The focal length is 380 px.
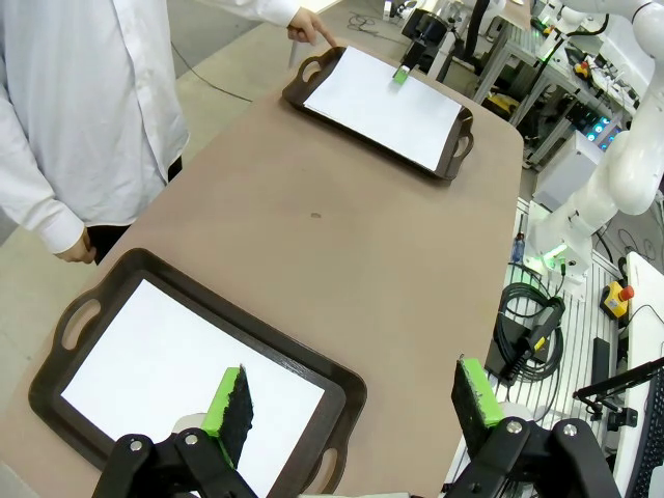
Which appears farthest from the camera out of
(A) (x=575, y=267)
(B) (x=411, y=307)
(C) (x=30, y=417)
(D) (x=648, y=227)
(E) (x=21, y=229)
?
(D) (x=648, y=227)

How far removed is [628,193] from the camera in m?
0.597

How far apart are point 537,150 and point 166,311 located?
2358 mm

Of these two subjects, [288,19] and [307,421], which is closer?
[307,421]

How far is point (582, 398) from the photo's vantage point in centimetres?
63.5

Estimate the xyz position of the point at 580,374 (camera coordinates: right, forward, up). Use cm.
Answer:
(61.7, 74.9, -29.7)

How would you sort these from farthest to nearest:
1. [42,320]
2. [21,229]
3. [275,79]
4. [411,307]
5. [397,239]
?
[275,79]
[21,229]
[42,320]
[397,239]
[411,307]

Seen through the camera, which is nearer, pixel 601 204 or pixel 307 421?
pixel 307 421

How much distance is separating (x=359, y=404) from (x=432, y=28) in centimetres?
73.8

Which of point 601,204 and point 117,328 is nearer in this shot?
point 117,328

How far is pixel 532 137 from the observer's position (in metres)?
2.140

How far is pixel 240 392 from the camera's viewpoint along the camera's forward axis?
4.92 inches

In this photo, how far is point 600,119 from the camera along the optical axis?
6.038 feet

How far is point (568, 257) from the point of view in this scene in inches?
32.39

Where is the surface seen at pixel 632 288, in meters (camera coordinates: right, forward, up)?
(0.860, 0.818, -0.100)

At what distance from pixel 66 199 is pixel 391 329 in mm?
580

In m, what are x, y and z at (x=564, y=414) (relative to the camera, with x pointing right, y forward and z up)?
(0.542, 0.692, -0.371)

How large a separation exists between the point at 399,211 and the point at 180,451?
61.9 centimetres

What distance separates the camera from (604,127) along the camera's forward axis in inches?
72.84

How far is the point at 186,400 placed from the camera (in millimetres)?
431

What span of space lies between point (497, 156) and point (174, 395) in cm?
83.8

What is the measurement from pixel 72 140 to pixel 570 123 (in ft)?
7.931

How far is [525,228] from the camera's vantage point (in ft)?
2.988
